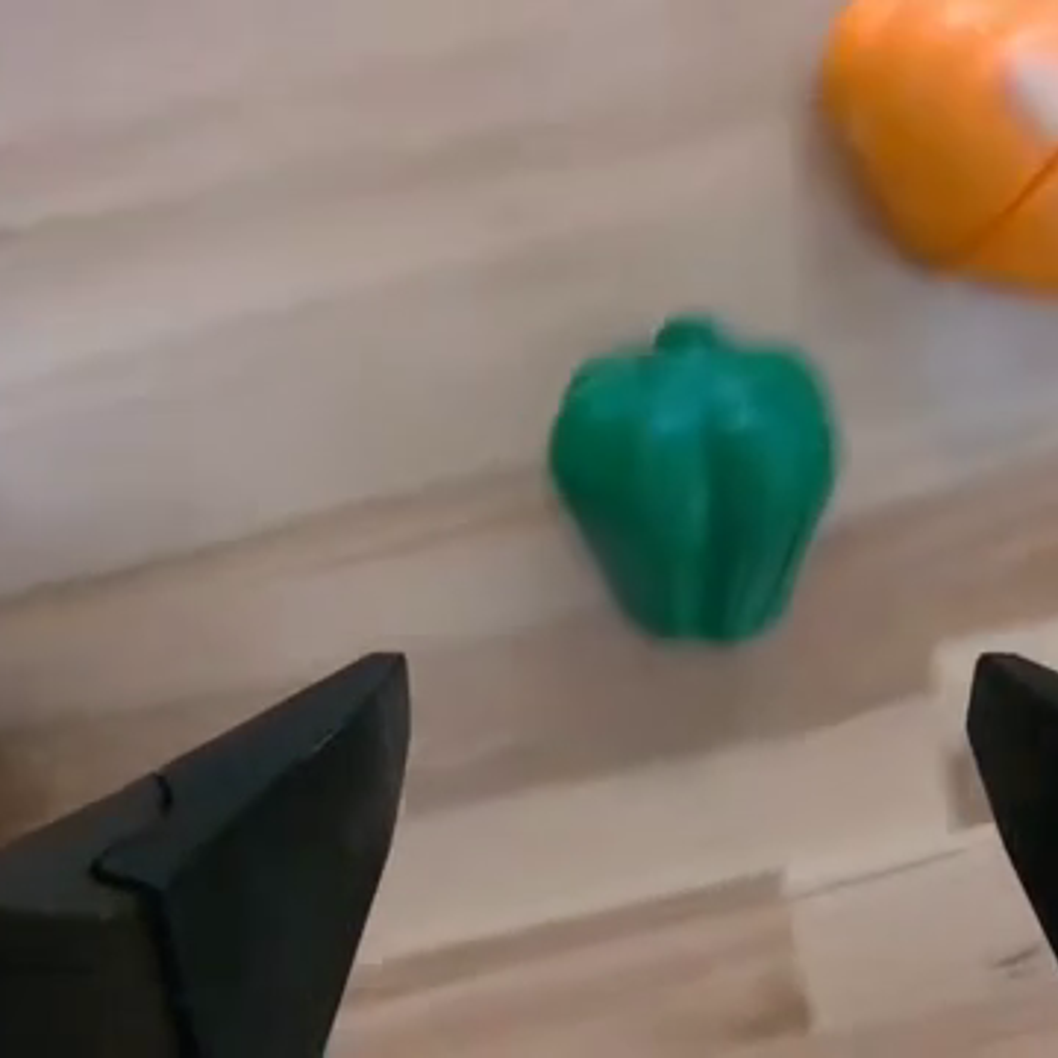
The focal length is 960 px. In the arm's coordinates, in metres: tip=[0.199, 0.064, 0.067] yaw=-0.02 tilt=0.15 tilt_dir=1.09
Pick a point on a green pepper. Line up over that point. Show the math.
Green pepper: pixel (695, 506)
Where the gripper would land: (663, 588)
Error right in the picture ≈ 0.004 m
Error up in the picture ≈ 0.015 m
Picture right, in the arm's axes = (cos(yaw), sin(yaw)) = (cos(-0.02), sin(-0.02)) = (1.000, -0.020)
Picture up, in the arm's axes = (-sin(yaw), cos(yaw)) = (0.020, 1.000)
Move = error right * picture right + error up * picture up = 0.004 * (1.000, -0.020) + 0.015 * (0.020, 1.000) = (0.004, 0.015) m
Goal = tip + move = (0.199, 0.064) + (0.004, 0.015) = (0.203, 0.079) m
Distance to move = sqrt(0.004^2 + 0.015^2) = 0.016 m
Lined up to begin with (within 0.02 m)? 0.016 < 0.02, so yes
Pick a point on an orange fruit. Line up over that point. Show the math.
Orange fruit: pixel (1015, 139)
Where the gripper would land: (663, 588)
Error right in the picture ≈ 0.056 m
Error up in the picture ≈ 0.071 m
Picture right, in the arm's axes = (cos(yaw), sin(yaw)) = (cos(-0.02), sin(-0.02)) = (1.000, -0.020)
Picture up, in the arm's axes = (-sin(yaw), cos(yaw)) = (0.020, 1.000)
Move = error right * picture right + error up * picture up = 0.056 * (1.000, -0.020) + 0.071 * (0.020, 1.000) = (0.057, 0.070) m
Goal = tip + move = (0.199, 0.064) + (0.057, 0.070) = (0.256, 0.134) m
Distance to move = sqrt(0.057^2 + 0.070^2) = 0.090 m
Lined up to begin with (within 0.02 m)? 0.090 >= 0.02, so no
